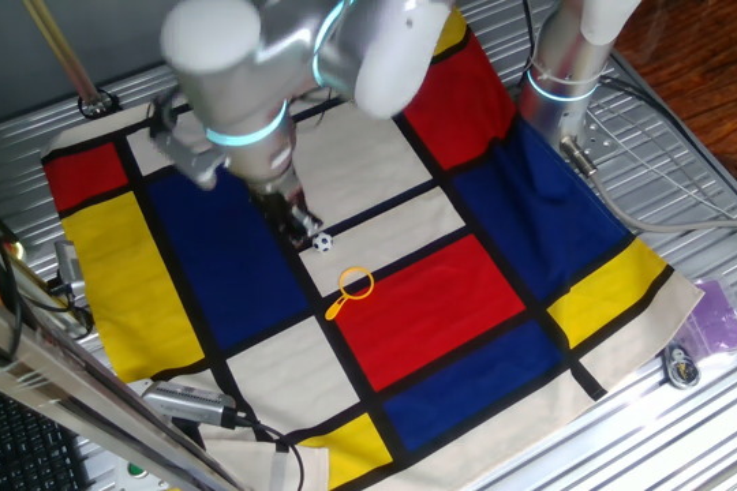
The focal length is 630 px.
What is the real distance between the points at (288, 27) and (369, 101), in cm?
10.4
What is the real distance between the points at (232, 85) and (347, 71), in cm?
11.3
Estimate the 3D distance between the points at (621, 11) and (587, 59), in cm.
9.6
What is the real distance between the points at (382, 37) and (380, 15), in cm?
2.1
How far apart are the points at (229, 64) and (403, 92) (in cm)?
17.3
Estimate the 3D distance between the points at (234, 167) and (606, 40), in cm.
60.4
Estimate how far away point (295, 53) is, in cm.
63.0
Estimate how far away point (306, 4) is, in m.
0.622
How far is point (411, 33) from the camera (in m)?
0.605
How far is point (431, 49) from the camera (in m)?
0.643
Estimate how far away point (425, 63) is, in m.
0.646
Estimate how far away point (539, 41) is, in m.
1.033
